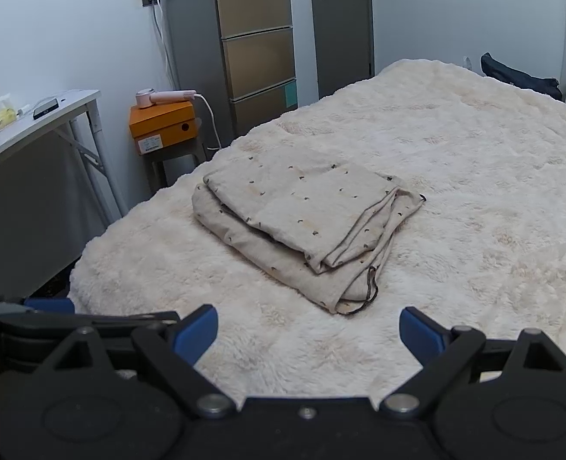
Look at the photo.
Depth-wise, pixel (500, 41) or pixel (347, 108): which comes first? That's pixel (347, 108).
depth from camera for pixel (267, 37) I'd estimate 112.4 centimetres.
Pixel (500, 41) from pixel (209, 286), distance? The distance is about 242.9 centimetres.
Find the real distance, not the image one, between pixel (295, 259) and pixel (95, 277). Close to 33.8 centimetres.
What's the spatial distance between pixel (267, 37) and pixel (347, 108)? Looks like 56.6 centimetres.
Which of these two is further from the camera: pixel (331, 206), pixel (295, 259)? pixel (331, 206)
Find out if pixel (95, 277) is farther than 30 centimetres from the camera yes
